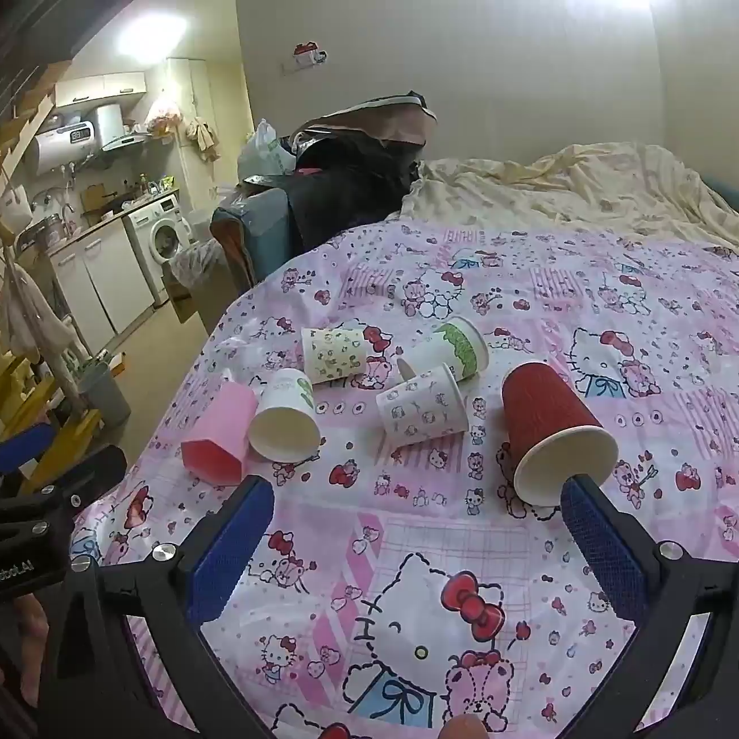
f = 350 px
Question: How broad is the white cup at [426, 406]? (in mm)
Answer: That'd be about 72 mm.

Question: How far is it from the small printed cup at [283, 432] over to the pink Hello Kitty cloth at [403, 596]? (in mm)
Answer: The distance is about 182 mm.

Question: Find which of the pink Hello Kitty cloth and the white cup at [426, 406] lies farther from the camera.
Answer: I think the white cup.

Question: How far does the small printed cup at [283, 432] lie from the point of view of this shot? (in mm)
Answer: It's 309 mm away.

